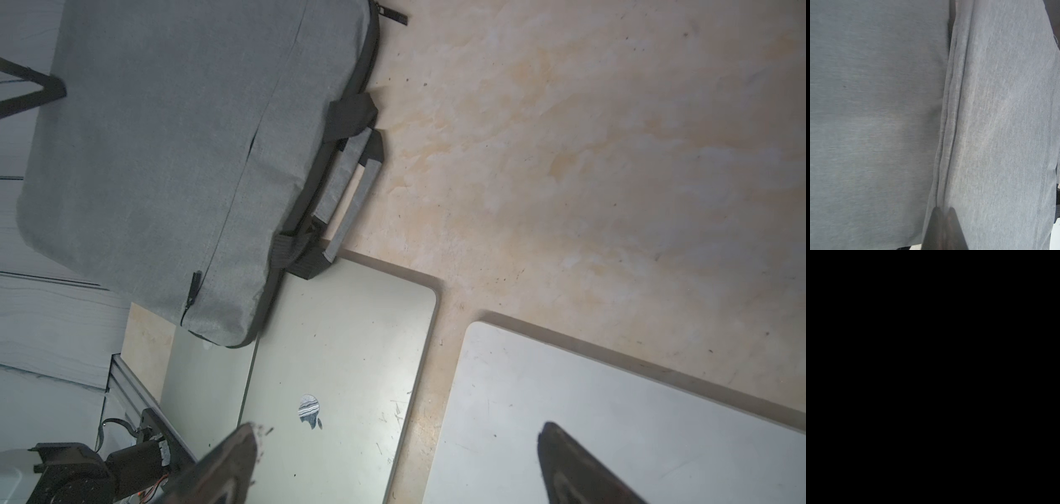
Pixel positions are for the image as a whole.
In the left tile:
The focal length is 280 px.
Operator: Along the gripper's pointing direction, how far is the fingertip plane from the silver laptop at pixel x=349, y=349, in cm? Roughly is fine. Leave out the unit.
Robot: 15
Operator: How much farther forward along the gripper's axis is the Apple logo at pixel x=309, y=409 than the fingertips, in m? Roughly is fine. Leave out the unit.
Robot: 0.14
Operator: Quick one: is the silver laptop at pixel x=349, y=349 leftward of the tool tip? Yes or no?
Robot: yes
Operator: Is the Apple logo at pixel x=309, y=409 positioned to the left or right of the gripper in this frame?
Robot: left
